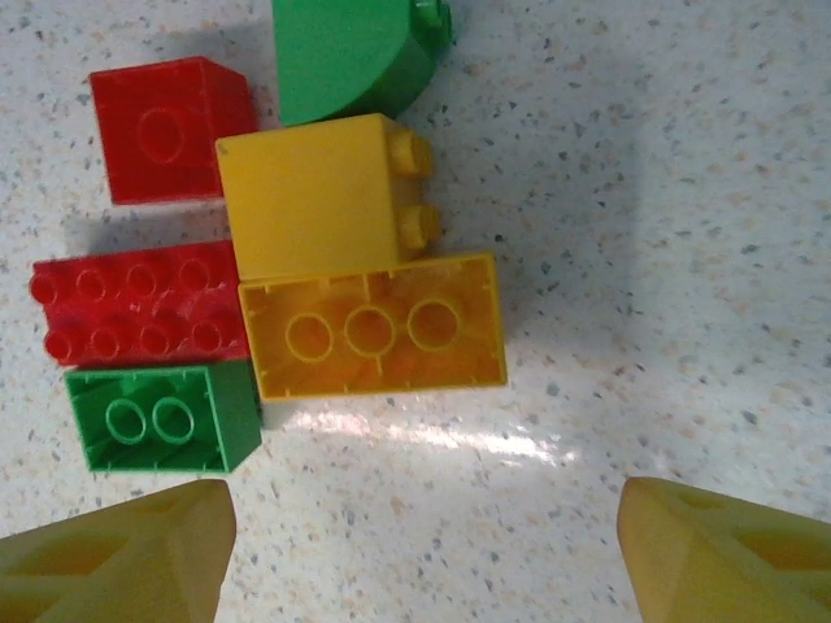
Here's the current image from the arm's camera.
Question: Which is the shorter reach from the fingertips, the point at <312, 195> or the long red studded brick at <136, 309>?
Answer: point at <312, 195>

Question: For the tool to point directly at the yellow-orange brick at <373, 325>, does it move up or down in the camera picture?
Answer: up

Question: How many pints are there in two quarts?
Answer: four pints

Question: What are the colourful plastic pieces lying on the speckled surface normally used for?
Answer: building toy structures

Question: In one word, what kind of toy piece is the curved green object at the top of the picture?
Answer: brick

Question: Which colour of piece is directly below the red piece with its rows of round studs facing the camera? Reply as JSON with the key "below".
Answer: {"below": "green"}

